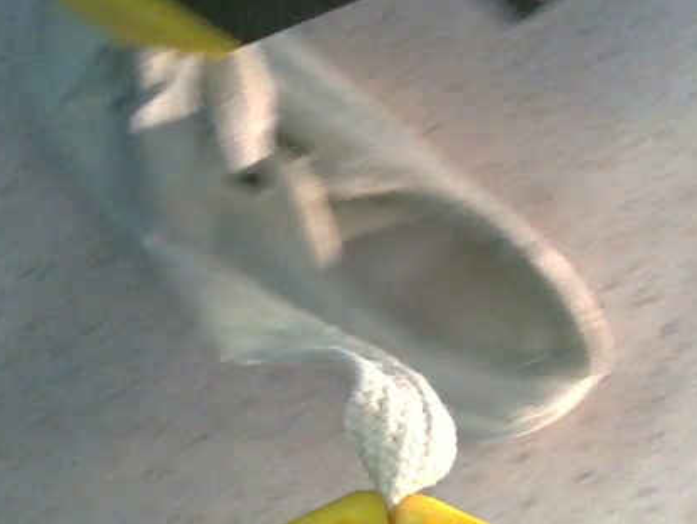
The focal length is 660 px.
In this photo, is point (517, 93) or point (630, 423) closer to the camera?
point (630, 423)

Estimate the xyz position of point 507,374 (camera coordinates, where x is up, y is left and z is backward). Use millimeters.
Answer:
(-32, -45, -181)

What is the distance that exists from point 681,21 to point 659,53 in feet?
0.060

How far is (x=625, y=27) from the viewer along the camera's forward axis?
0.280 meters

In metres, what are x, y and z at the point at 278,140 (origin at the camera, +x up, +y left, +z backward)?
(0.036, 0.021, -0.199)

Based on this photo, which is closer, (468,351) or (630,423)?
(468,351)

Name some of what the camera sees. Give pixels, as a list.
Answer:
- shoe [418,285]

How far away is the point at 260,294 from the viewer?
20.5 cm

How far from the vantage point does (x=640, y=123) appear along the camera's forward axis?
0.272m

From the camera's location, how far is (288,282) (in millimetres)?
198

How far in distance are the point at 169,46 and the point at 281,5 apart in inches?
0.94

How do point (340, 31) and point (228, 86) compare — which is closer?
point (228, 86)

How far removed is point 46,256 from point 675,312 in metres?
0.256

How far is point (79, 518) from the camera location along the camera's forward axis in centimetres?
25.2

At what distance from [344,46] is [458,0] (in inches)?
2.11

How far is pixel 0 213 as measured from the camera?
276 mm

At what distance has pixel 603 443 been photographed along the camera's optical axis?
248mm

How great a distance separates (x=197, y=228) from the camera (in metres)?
0.210
